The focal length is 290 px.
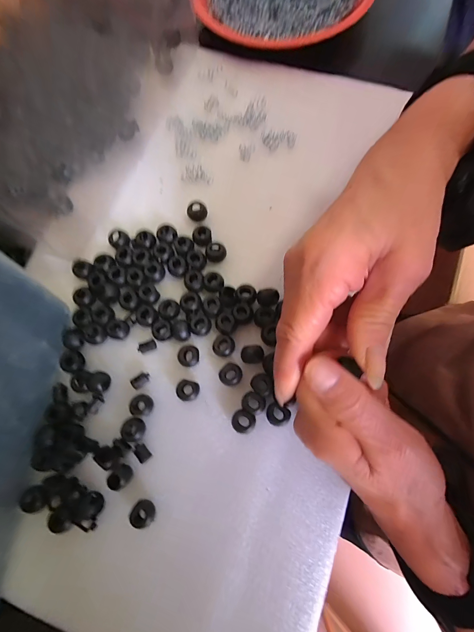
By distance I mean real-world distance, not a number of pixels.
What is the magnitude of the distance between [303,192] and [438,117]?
0.144 m

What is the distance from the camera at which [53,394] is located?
0.242 metres

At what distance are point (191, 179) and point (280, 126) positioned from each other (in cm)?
11.2

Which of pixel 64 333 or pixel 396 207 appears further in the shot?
pixel 64 333

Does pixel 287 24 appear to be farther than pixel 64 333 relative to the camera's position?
Yes

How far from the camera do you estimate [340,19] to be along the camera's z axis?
0.369 metres

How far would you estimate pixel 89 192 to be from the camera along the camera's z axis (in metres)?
0.307

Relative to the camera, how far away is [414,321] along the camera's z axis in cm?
44.8

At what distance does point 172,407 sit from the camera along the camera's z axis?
232 millimetres

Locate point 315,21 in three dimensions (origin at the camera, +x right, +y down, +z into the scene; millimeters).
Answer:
(89, -330, 364)

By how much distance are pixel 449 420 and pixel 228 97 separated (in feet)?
1.387

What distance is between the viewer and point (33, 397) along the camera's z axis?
0.729ft

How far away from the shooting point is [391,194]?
0.146 meters

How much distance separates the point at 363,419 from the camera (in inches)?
5.47

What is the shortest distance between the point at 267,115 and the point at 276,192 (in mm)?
99

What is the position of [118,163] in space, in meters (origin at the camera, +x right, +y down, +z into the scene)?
(-0.124, -0.155, 0.319)

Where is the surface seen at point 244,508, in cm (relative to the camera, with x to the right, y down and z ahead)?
(0.5, 15.4, 21.0)

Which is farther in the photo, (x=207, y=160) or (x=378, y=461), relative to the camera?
(x=207, y=160)

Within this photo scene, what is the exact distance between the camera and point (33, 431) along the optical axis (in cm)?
21.8

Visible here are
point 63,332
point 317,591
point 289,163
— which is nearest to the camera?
point 317,591

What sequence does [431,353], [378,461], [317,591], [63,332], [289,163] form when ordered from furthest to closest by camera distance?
[431,353]
[289,163]
[63,332]
[317,591]
[378,461]

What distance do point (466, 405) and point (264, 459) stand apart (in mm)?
219
